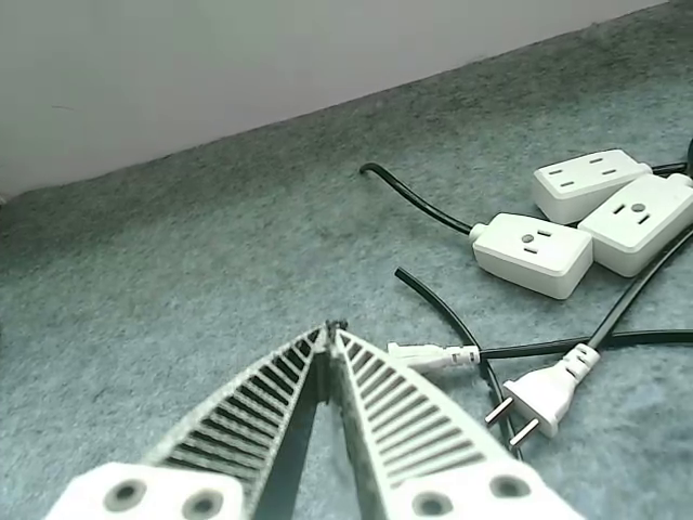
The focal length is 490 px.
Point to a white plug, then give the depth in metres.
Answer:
(541, 395), 0.186 metres

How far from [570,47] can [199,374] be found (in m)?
0.358

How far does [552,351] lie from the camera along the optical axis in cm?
20.6

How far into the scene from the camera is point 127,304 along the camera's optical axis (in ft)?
1.107

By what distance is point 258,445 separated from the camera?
0.090 meters

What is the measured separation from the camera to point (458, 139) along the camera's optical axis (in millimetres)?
343

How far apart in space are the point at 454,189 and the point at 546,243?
0.093 m

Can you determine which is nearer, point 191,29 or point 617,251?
point 617,251

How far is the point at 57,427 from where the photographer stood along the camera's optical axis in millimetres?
277

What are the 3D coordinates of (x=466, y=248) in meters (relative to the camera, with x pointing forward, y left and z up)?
(0.268, -0.066, 0.006)

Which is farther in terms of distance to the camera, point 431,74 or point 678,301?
point 431,74

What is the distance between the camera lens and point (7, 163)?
0.508m

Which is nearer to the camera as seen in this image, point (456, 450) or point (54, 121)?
point (456, 450)

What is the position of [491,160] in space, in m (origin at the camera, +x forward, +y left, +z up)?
(0.315, -0.093, 0.064)

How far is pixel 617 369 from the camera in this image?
0.195m

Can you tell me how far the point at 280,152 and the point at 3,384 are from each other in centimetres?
26.1

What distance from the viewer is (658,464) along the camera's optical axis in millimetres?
168

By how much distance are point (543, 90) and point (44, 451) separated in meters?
0.389
